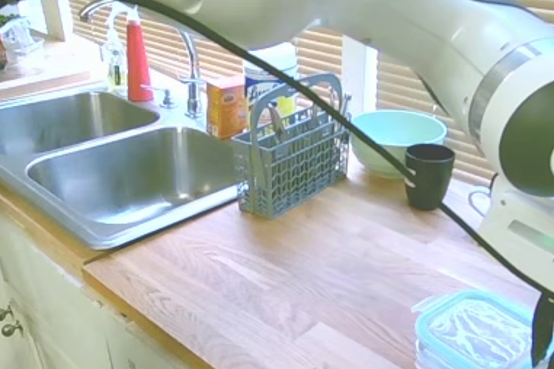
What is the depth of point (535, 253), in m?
0.489
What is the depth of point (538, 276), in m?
0.495
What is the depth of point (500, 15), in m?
0.397
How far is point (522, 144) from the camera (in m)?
0.336
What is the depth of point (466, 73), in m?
0.387
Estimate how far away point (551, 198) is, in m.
0.474
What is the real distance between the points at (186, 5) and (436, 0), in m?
0.209
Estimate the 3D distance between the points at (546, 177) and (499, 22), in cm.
12.1
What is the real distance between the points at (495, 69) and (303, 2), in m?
0.151
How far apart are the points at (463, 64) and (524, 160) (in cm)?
9.1
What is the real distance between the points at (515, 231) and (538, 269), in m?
0.038
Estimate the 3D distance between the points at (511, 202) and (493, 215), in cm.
2.3
